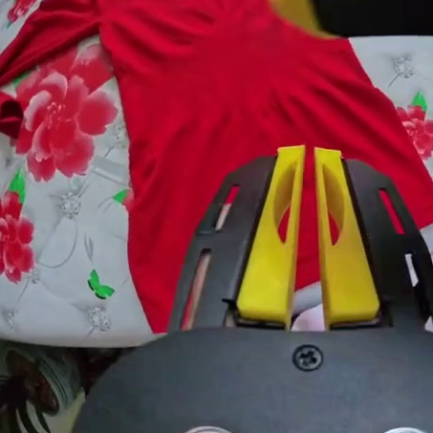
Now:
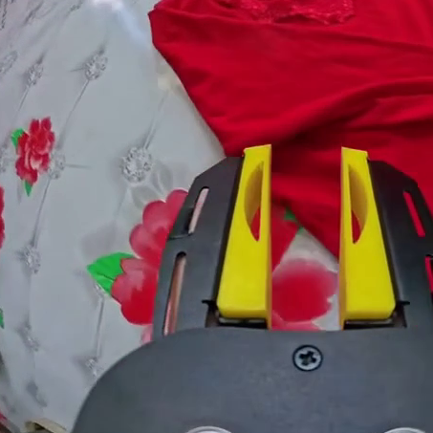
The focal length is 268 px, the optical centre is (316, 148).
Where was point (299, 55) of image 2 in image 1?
out of view
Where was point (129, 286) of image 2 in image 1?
[24, 88]
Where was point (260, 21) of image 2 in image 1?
out of view
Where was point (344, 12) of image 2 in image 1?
out of view
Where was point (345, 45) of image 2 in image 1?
out of view
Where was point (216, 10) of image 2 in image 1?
out of view
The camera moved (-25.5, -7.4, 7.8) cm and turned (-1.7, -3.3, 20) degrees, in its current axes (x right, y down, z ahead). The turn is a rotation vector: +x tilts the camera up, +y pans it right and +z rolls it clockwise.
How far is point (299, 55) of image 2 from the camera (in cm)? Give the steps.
Same point in image 1: out of view, so can't triangulate
Depth: about 25.6 cm
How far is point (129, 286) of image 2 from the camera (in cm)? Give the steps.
Same point in image 1: (24, 88)
Lens distortion: too large to triangulate
Depth: about 19.7 cm
